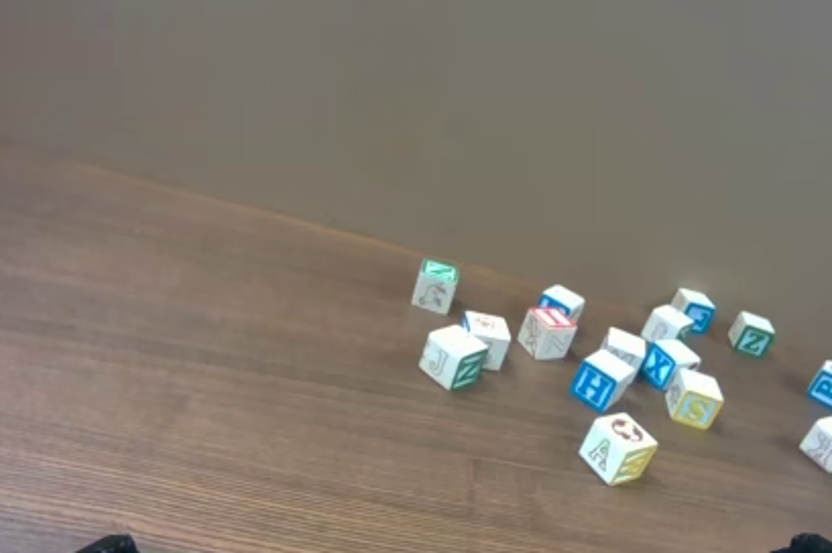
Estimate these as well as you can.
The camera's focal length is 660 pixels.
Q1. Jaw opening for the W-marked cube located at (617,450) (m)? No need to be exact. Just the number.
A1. 0.04

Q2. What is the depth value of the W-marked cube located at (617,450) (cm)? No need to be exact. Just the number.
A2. 39

